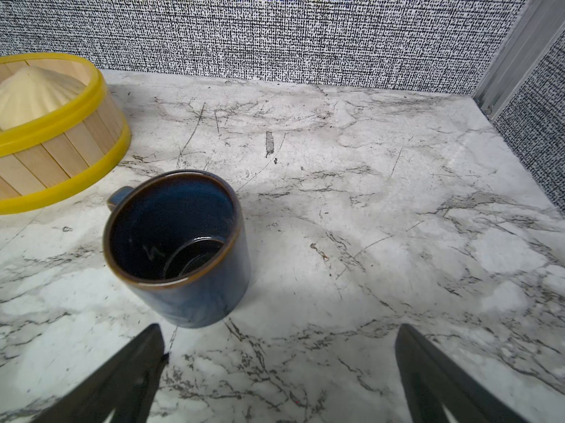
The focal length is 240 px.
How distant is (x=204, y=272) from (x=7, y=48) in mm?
627

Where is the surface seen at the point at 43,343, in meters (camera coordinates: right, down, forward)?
(-0.153, 0.079, 0.153)

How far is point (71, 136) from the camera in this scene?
0.201 metres

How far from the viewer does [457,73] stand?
0.377 metres

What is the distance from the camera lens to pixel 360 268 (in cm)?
18.9

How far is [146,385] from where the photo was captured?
3.31 inches

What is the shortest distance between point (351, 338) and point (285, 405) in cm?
5.5

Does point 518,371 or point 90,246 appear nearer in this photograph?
point 518,371

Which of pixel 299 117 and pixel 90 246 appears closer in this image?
pixel 90 246

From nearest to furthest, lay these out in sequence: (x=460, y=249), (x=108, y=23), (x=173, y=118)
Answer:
(x=460, y=249) → (x=173, y=118) → (x=108, y=23)

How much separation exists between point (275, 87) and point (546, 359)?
14.89 inches

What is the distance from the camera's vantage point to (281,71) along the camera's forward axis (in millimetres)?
395

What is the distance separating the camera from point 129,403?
80mm

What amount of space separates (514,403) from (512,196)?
180 mm

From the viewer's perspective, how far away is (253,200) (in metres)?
0.226

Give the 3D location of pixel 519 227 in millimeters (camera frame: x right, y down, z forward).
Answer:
(214, 14, 216)

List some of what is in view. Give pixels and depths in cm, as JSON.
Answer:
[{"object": "mug", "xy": [174, 249], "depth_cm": 16.2}]

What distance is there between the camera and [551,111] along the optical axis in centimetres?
30.4
